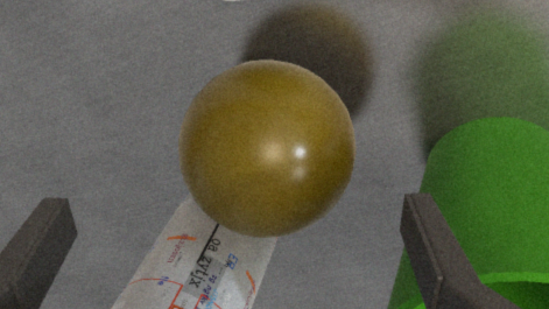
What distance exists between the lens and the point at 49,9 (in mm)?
216

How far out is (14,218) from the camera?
12.45 inches

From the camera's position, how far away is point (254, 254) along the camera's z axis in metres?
0.206

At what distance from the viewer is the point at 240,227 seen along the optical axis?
0.550ft

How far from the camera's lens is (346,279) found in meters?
0.263

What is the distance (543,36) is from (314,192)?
0.318ft

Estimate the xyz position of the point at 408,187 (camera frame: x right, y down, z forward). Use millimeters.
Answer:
(60, 15, 217)

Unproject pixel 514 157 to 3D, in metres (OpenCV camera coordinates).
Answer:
(0.078, 0.001, 0.157)

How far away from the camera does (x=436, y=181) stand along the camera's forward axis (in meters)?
0.169

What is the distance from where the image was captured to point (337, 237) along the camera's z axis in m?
0.247

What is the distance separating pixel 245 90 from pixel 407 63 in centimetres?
6.8

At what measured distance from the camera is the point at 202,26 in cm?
19.9
